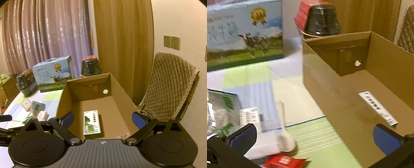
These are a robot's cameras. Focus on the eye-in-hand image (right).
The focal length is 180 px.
how far is it the red packet @ x=285, y=163 to the point at x=269, y=33
A) 713 mm B) 394 mm

B) 394 mm

Taking depth into account, what's the distance between the white spoon @ x=283, y=131 and the point at x=310, y=4?
A) 1414 mm B) 2661 mm C) 399 mm D) 751 mm

C) 399 mm

Taking depth into account, what's the distance between the milk carton @ x=240, y=33 and the cardboard box @ x=323, y=88?
A) 319 mm B) 168 mm

A) 319 mm

Say the depth of the cardboard box @ x=323, y=88.
A) 246 mm B) 352 mm

B) 352 mm

In this picture, how far from the camera is the milk carton @ x=240, y=33?
A) 271 mm B) 149 mm C) 492 mm

C) 492 mm

